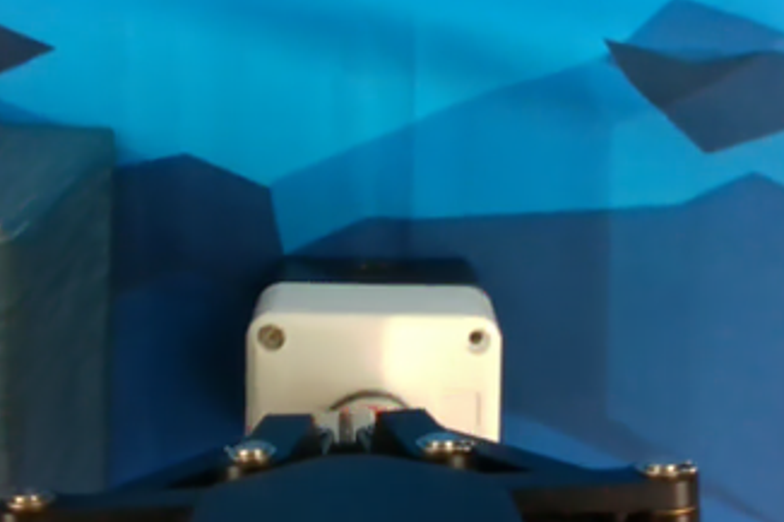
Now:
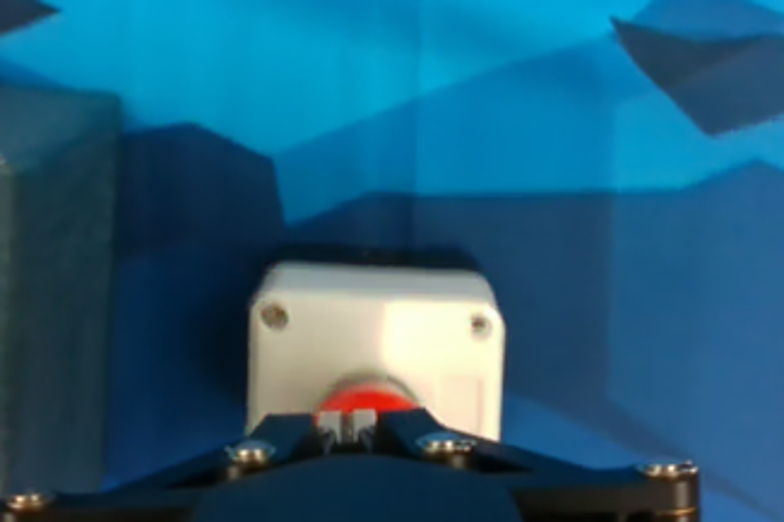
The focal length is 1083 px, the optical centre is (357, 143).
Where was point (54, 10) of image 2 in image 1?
[46, 49]
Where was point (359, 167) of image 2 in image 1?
[355, 194]
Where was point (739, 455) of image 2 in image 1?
[743, 470]
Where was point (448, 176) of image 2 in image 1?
[445, 201]
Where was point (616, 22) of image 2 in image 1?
[611, 44]
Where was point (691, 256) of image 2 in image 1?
[690, 274]
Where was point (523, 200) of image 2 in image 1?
[520, 223]
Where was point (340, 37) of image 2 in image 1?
[332, 65]
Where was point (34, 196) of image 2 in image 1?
[28, 259]
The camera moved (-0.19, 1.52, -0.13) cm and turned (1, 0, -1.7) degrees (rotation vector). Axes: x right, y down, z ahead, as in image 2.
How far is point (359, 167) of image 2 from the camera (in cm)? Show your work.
In image 1: (355, 194)
Lens distortion: small
Without the rotation = (355, 194) rotated by (-1, 0, 1.7) degrees = (353, 213)
Shift in y = 213 - 167 = 46 px
Pixels from centre = 213 - 143 = 70 px
Depth = (focal length * move down - pixels from centre * move ahead) / shift = (1083 * 1.52 - 70 * (-0.13)) / 46 = (1646.16 - (-9.1)) / 46 = 1655.26 / 46 = 36.0 cm
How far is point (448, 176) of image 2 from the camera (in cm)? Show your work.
In image 1: (445, 201)
Lens distortion: small
Without the rotation = (445, 201) rotated by (-1, 0, 1.7) degrees = (443, 223)
Shift in y = 223 - 176 = 47 px
Pixels from centre = 223 - 143 = 80 px
Depth = (focal length * move down - pixels from centre * move ahead) / shift = (1083 * 1.52 - 80 * (-0.13)) / 47 = (1646.16 - (-10.4)) / 47 = 1656.56 / 47 = 35.2 cm
